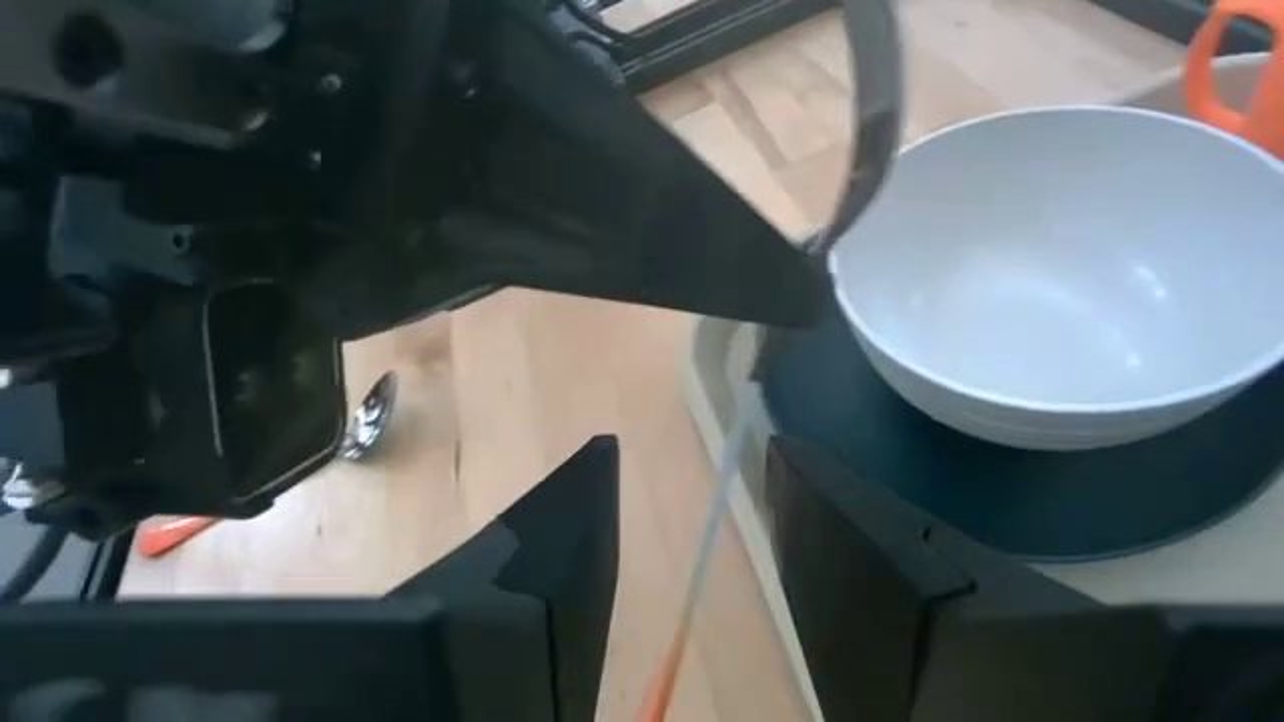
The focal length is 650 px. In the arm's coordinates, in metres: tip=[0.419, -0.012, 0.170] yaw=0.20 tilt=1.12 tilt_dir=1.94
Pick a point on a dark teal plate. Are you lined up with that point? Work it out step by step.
Dark teal plate: pixel (1050, 504)
Going straight down, the gripper lands at: (834, 716)
Offset right in the picture ≈ 0.090 m
Offset up in the picture ≈ 0.056 m
Picture right, in the arm's axes = (cos(yaw), sin(yaw)) = (cos(0.20), sin(0.20)) = (0.980, 0.199)
Picture up, in the arm's axes = (-sin(yaw), cos(yaw)) = (-0.199, 0.980)
Move = offset right * picture right + offset up * picture up = 0.090 * (0.980, 0.199) + 0.056 * (-0.199, 0.980) = (0.077, 0.073) m
Target = tip + move = (0.419, -0.012) + (0.077, 0.073) = (0.496, 0.061) m
Length of the move = sqrt(0.077^2 + 0.073^2) = 0.106 m
Lined up (within 0.02 m)? 0.106 >= 0.02, so no
